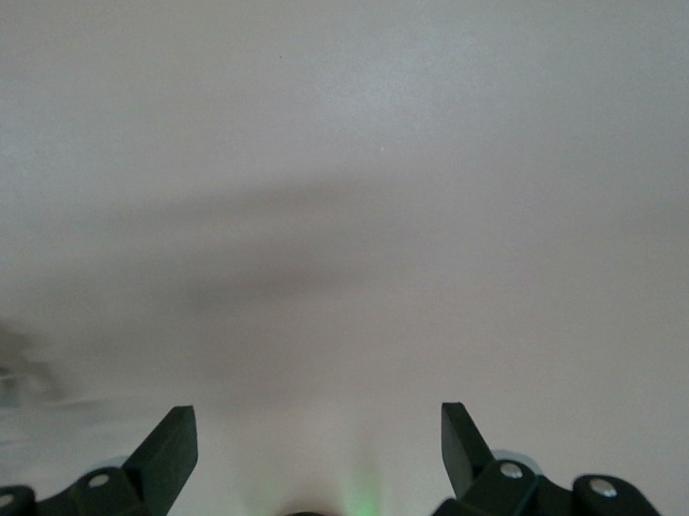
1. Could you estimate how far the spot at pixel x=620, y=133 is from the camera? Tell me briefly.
Close to 19.8 inches.
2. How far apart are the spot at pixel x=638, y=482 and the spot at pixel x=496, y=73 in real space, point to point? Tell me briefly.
It's about 26.5 inches.
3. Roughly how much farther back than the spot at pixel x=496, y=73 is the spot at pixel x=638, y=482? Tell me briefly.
by 7.2 inches
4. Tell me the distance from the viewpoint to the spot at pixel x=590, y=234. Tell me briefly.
That's 21.3 inches.
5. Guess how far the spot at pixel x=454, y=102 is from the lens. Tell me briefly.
That's 19.3 inches.
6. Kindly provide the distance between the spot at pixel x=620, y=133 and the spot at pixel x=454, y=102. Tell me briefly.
8.3 inches or so.
